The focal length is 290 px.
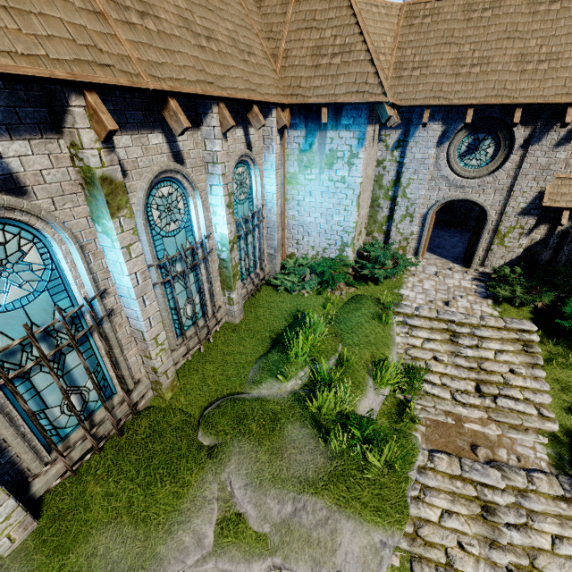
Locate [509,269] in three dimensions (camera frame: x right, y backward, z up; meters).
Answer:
(8.48, -10.83, 0.63)

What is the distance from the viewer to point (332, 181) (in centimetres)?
984

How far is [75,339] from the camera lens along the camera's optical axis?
439 cm

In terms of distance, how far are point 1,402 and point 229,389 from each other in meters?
3.90

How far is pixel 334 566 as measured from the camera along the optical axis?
434 centimetres

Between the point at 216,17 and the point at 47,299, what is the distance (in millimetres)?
7453

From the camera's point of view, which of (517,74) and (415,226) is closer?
(517,74)

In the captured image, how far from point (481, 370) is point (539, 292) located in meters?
3.87

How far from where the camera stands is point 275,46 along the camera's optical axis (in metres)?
9.05

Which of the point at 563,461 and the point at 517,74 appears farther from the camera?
the point at 517,74

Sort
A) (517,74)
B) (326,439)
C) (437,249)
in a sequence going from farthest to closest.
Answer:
(437,249)
(517,74)
(326,439)

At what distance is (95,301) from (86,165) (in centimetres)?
212

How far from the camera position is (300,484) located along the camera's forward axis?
477 centimetres

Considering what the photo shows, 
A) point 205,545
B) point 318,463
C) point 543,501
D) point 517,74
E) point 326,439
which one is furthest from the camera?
point 517,74

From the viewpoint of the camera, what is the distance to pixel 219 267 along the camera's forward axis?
801 centimetres

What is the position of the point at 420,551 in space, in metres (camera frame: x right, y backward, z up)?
(3.13, -6.66, -6.20)

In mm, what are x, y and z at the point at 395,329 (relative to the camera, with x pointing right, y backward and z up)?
(3664, -9570, -1451)

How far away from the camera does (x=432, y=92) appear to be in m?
9.80

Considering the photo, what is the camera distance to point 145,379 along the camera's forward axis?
6.15 m

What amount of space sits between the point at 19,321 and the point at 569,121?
14098 millimetres

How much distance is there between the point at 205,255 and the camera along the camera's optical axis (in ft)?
23.1

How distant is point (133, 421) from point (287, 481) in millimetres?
3464

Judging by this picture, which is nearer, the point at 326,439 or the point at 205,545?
the point at 205,545
